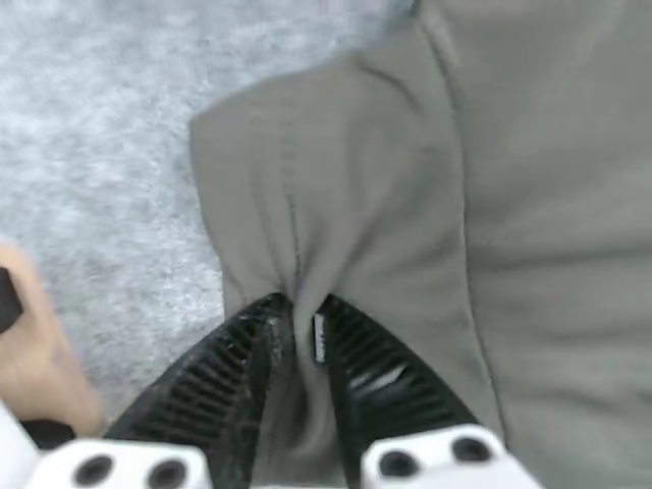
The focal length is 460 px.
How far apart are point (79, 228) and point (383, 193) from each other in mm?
70

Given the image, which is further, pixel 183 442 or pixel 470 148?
pixel 470 148

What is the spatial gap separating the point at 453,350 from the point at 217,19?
0.10 meters

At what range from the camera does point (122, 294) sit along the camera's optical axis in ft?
0.37

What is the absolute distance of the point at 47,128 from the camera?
9.5 centimetres

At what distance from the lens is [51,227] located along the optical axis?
0.10m

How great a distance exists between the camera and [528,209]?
0.368 ft

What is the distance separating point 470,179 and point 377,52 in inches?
1.44

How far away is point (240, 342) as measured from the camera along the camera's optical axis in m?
0.10

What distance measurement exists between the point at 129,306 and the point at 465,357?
3.54 inches

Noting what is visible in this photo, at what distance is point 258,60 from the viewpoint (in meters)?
0.09

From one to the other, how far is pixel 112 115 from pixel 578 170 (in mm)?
104

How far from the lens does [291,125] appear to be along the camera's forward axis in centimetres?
10.2

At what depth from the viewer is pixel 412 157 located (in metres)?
0.11

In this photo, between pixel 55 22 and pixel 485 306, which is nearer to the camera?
pixel 55 22

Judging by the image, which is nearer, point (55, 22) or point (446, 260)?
point (55, 22)

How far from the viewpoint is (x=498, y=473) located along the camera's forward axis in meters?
0.07

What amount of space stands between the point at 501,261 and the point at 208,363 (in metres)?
0.08

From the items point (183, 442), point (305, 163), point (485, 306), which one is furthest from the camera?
point (485, 306)

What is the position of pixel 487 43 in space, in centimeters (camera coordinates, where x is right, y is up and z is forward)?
(3.5, 4.1, 9.7)

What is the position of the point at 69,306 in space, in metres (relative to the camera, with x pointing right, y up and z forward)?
(-0.061, -0.016, 0.113)

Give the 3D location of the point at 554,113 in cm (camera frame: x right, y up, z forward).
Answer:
(5.2, 2.8, 10.4)

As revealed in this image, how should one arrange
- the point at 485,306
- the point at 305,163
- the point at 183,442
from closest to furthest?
the point at 183,442 < the point at 305,163 < the point at 485,306
